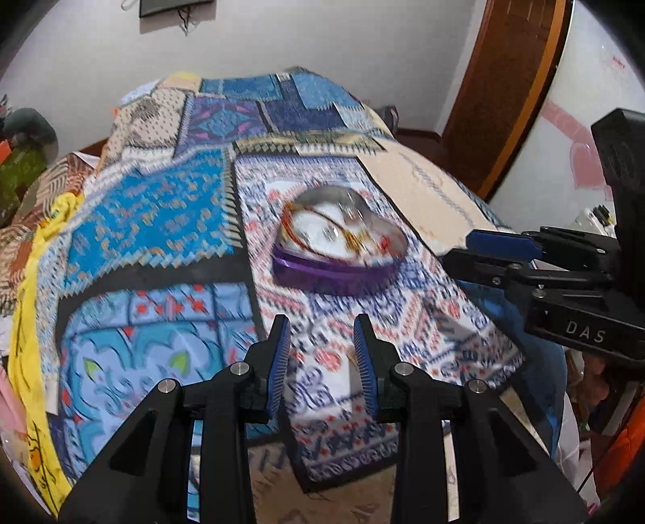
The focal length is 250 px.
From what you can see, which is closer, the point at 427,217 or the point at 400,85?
the point at 427,217

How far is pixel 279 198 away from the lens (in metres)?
0.240

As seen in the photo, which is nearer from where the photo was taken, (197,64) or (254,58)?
(197,64)

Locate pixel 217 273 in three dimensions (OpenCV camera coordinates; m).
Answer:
(-0.083, 0.011, 0.182)

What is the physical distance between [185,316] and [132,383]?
64 mm

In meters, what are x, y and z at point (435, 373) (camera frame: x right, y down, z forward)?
(0.074, 0.076, 0.140)

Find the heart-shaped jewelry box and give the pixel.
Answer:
[337, 262]

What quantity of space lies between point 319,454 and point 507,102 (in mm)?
2059

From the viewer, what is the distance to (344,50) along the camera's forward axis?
1.127m

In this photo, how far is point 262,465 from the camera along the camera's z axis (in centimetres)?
9.6

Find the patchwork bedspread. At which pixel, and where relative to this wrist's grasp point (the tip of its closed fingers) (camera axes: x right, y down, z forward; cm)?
[153, 210], offset (-17.7, -8.7, 8.0)

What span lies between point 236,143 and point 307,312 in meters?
0.360

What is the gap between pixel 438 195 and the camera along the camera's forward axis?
31.3 cm

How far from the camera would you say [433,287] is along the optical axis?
19.1cm

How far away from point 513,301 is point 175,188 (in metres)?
0.329

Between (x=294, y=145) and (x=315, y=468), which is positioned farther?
(x=294, y=145)

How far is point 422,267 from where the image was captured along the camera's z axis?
0.206 meters

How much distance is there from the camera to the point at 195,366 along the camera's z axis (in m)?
0.130

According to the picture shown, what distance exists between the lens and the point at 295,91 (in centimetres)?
62.4
